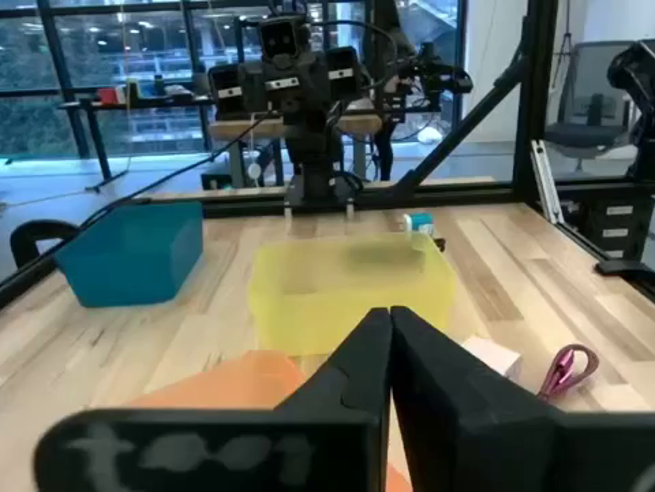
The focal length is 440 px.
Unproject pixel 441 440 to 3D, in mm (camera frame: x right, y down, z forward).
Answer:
(17, 29, 64)

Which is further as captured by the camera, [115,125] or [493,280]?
[115,125]

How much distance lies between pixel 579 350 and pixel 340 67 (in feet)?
1.405

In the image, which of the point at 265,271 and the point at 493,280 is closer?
the point at 265,271

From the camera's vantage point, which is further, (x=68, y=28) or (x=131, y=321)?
(x=68, y=28)

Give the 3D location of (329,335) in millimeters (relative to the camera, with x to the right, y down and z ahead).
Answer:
(2, 80, 398)

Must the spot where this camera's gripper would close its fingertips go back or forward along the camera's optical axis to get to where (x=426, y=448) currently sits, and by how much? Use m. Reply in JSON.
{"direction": "back", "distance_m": 0.036}

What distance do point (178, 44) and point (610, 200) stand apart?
3888mm

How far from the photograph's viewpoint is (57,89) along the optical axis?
13.537 feet

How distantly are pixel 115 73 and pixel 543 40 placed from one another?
4158 millimetres

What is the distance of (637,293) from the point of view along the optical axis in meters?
0.462

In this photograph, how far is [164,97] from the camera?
3876 millimetres

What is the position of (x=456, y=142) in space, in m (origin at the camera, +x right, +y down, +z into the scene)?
(0.219, -0.175, 0.740)

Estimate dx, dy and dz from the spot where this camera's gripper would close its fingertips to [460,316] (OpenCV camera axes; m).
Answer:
(0.121, 0.052, 0.340)

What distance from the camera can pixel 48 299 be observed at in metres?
0.546

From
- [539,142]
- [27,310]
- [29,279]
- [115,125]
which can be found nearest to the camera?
[27,310]

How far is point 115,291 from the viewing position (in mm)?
512

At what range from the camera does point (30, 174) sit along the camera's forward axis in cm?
458.9

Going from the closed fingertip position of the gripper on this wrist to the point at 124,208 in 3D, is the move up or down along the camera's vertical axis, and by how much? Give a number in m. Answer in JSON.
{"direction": "up", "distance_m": 0.074}

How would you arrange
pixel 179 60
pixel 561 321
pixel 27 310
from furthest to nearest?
1. pixel 179 60
2. pixel 27 310
3. pixel 561 321

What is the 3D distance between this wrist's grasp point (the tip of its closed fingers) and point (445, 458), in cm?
4.7

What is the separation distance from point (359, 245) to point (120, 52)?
13.911 ft

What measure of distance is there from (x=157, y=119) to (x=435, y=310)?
4.370 meters

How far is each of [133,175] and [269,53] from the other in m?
4.353

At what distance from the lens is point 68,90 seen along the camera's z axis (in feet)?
13.353

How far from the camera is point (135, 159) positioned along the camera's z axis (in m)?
4.402

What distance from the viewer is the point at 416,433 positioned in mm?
78
